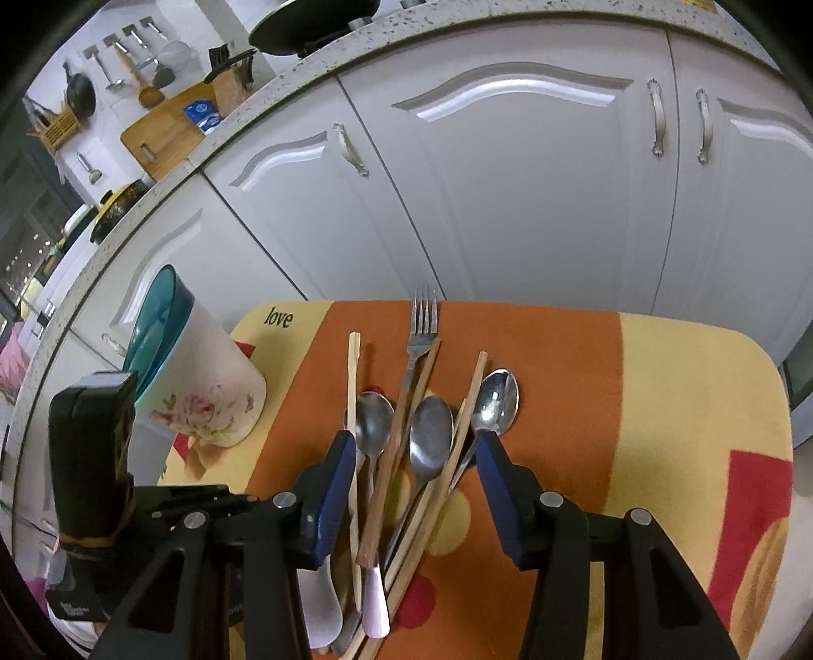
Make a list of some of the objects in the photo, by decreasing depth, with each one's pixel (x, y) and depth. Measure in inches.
metal fork: [424, 320], 9.9 in
metal spoon: [375, 413], 7.9 in
white floral cup: [194, 380], 7.9 in
metal spoon: [431, 430], 7.1 in
metal spoon: [496, 409], 6.9 in
wooden chopstick: [367, 556], 6.1 in

